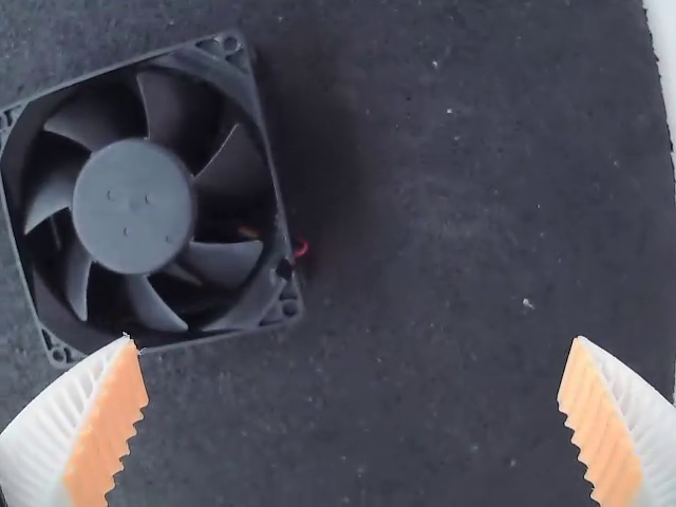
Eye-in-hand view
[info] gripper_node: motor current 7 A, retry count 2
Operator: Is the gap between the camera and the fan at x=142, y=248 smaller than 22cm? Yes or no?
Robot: yes
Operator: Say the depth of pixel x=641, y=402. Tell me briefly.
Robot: 10.3cm.
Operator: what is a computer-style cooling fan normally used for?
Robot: it moves air to keep electronics from overheating.
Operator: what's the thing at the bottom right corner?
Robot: a white and orange gripper finger
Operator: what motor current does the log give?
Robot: the log gives a motor current of 7 A.
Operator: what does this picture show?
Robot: a black square cooling fan lies on a dark, speckled surface, with two white and orange gripper fingers reaching in from the bottom corners.
